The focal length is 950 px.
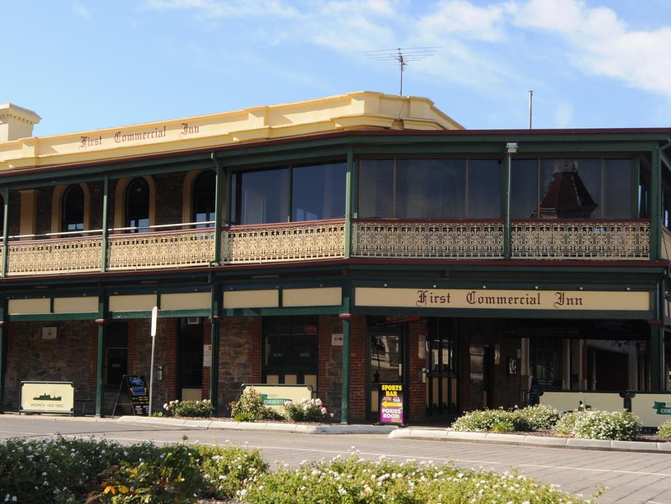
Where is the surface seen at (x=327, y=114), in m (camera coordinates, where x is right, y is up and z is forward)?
(-0.21, 3.65, 25.30)

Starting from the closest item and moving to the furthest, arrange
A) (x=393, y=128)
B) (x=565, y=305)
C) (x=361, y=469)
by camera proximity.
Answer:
1. (x=361, y=469)
2. (x=565, y=305)
3. (x=393, y=128)

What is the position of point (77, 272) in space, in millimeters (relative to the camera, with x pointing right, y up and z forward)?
(-6880, -549, 25206)

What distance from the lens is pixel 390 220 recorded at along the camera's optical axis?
21.7m

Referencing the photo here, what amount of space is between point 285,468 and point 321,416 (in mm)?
10313

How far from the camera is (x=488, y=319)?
89.8 ft

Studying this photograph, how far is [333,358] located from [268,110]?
7.20 metres

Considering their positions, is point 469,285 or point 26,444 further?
point 469,285

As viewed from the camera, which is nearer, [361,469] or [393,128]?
[361,469]

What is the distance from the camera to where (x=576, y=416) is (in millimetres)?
18438

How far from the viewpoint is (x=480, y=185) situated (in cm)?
2214

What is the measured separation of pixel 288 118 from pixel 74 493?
17.9 m

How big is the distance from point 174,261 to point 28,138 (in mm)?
8857

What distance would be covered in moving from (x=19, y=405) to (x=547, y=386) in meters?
15.3

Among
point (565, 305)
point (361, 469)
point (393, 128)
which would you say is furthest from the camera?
point (393, 128)

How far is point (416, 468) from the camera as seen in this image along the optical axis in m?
9.33

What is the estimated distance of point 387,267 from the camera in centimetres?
2144

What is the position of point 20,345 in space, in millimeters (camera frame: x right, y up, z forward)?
(-9421, -2792, 28267)

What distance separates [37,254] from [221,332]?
18.6ft

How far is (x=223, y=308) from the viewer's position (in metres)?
23.3

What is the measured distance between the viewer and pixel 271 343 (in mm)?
24528

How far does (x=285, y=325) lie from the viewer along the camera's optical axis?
2440 centimetres

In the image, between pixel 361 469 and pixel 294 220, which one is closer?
pixel 361 469
